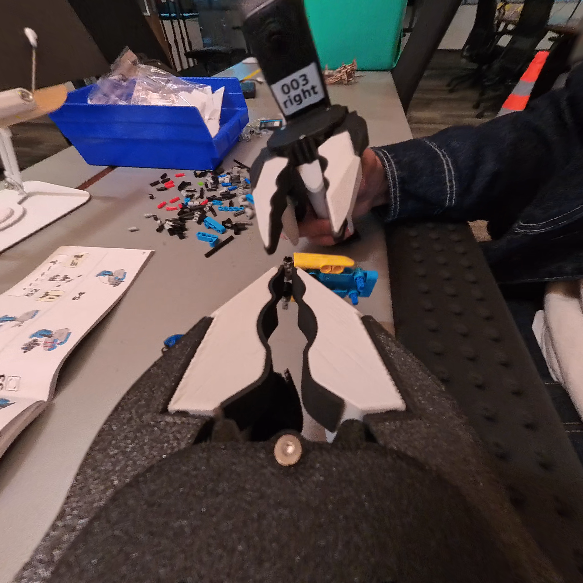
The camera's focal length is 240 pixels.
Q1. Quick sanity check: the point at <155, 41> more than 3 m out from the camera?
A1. no

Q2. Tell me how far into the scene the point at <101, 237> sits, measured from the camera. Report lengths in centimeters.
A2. I'd say 33.3 cm.

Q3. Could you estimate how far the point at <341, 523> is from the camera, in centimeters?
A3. About 4.2 cm.

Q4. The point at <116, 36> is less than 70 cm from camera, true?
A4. no

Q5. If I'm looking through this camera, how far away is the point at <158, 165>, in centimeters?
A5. 46.1 cm, roughly.

